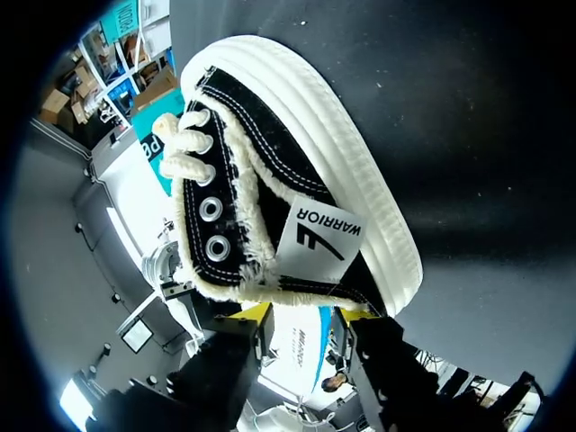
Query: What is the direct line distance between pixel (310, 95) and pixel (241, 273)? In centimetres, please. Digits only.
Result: 9.0
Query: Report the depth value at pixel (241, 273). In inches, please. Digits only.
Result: 3.2
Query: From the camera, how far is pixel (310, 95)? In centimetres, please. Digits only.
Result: 7.4
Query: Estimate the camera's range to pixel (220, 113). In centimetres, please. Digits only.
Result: 7.8
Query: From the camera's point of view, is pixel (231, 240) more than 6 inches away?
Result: No.
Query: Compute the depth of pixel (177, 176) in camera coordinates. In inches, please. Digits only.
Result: 3.1
